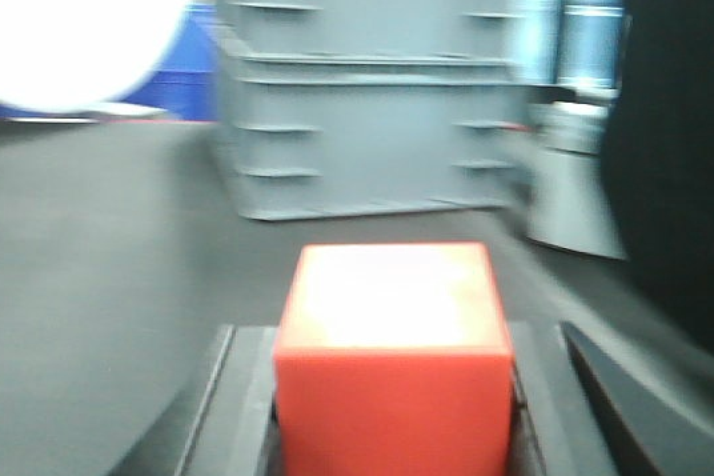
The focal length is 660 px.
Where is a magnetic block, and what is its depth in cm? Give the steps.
Pixel: (394, 403)
Endpoints: (275, 389), (516, 384)
Apparent span = √((516 − 275)² + (389 − 384)²) = 241 px
True span ≈ 3.2 cm
Distance = focal length × true span / apparent span = 660 × 3.2 / 241 = 8.8 cm
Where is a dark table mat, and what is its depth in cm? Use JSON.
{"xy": [83, 278], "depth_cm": 73.2}
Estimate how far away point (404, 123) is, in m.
0.929
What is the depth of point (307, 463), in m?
0.091
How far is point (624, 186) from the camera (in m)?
0.746
